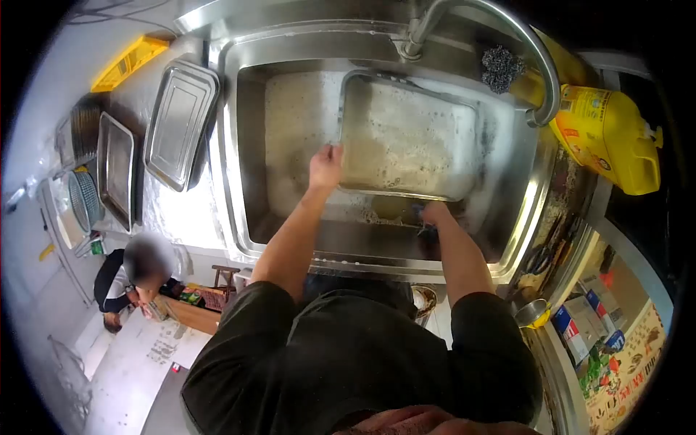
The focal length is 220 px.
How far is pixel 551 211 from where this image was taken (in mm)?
378

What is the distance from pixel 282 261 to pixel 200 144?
0.318 m

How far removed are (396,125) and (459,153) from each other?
19.1cm

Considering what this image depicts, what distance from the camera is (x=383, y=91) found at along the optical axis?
17.93 inches

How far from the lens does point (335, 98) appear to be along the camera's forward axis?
49.6cm

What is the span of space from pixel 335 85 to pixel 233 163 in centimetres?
31.0

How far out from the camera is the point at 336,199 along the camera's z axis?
0.641 meters

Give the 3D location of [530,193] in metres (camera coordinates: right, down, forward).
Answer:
(0.448, -0.076, 0.380)

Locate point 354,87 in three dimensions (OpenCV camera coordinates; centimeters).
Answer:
(3.3, -31.9, 44.5)

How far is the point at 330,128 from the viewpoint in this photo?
53.8 cm

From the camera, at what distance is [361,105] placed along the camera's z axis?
0.469 metres

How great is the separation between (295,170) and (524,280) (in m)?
0.774

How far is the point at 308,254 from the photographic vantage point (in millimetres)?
425

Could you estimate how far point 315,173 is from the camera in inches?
17.97

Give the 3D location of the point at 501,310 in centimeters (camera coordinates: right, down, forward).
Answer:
(25.0, 13.2, 26.3)

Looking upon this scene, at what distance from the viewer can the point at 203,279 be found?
1.769 metres

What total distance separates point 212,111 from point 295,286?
0.388m
